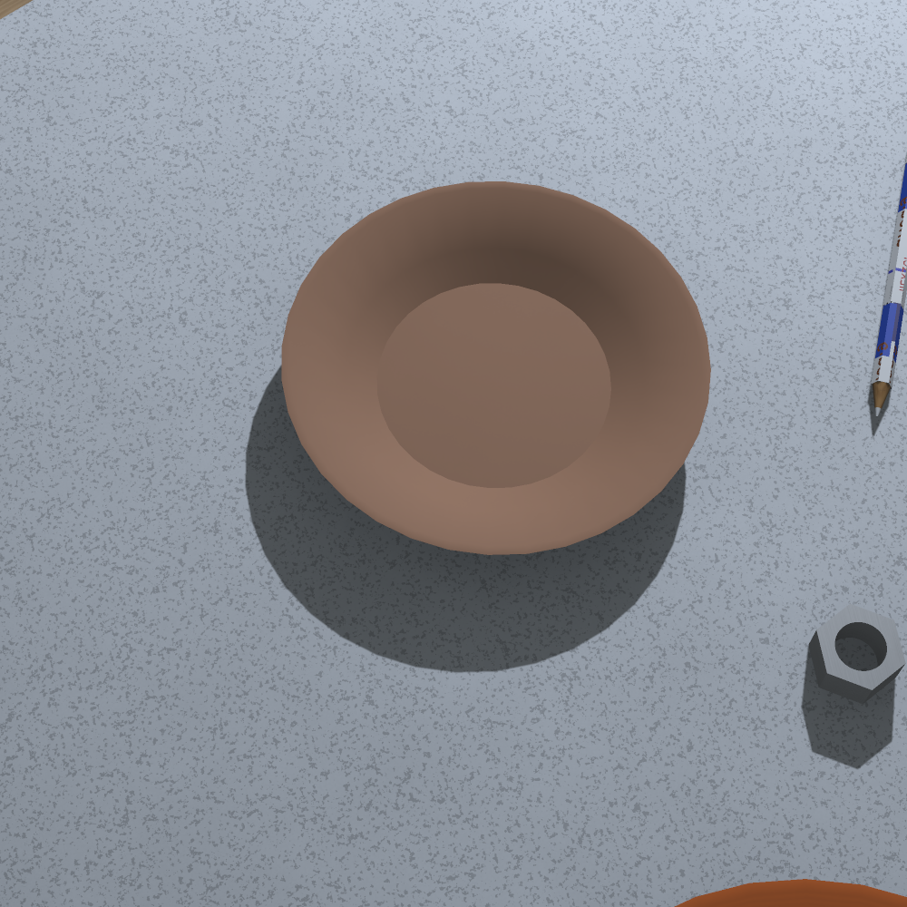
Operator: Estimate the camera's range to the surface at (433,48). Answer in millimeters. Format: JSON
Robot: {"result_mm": 711}
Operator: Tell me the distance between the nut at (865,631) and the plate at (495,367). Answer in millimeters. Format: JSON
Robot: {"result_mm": 154}
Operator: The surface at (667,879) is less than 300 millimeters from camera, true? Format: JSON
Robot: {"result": false}
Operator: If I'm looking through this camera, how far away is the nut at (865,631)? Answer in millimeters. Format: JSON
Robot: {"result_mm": 598}
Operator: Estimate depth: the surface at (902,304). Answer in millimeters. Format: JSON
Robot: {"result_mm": 658}
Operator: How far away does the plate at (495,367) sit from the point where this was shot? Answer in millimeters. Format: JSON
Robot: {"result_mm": 643}
